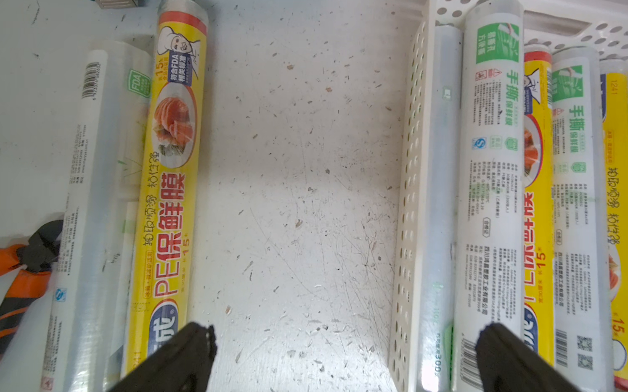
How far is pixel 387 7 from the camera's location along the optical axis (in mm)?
295

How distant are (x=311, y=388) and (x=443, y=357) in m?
0.120

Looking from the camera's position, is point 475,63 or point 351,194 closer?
point 475,63

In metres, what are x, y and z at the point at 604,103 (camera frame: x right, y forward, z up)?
(0.294, 0.248, 0.087)

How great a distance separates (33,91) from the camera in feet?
0.939

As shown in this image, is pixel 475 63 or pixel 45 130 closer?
pixel 475 63

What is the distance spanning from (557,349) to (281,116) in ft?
1.065

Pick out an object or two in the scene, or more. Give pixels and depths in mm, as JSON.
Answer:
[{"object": "silver roll", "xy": [91, 188], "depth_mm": 230}, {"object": "yellow roll", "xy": [170, 167], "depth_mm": 241}, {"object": "pliers", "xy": [25, 287], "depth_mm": 254}]

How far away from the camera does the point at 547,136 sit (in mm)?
241

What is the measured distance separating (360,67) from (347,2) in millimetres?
73

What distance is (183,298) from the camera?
248mm

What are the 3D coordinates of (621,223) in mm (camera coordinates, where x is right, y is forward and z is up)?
(290, 235, -24)

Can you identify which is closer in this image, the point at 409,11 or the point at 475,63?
the point at 475,63

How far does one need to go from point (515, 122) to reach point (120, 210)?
315 mm

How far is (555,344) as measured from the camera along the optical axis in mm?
236

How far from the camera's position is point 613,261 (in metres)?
0.236

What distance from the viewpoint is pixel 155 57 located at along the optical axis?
0.253 m

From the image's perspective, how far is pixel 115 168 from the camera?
0.238m
